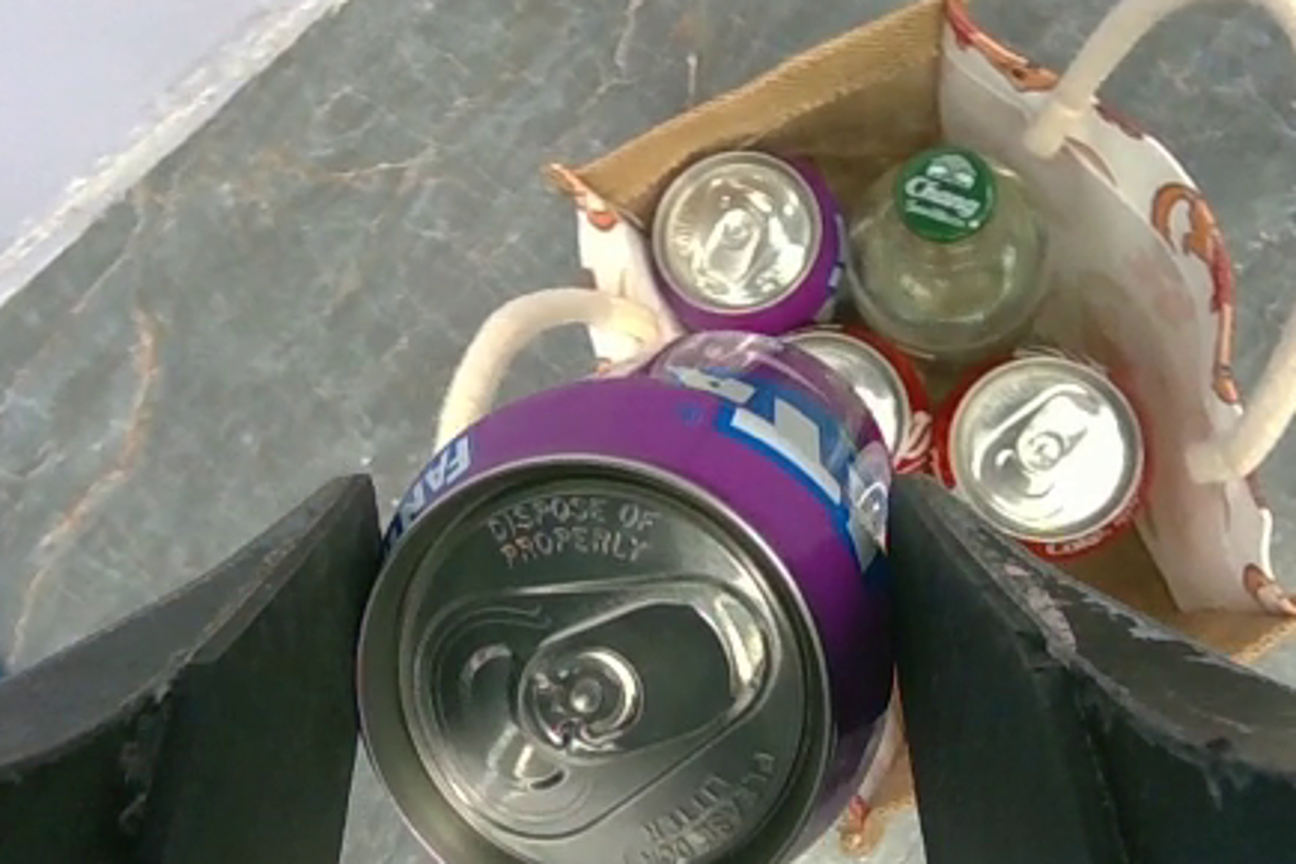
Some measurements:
- depth from camera for the green-capped bottle
- 30.3 cm
- depth from camera for the purple-topped can at pixel (624, 653)
- 12.5 cm
- depth from camera for the canvas bag
- 34.9 cm
- will need to grip the green-capped bottle, how wide is it
- 5.7 cm
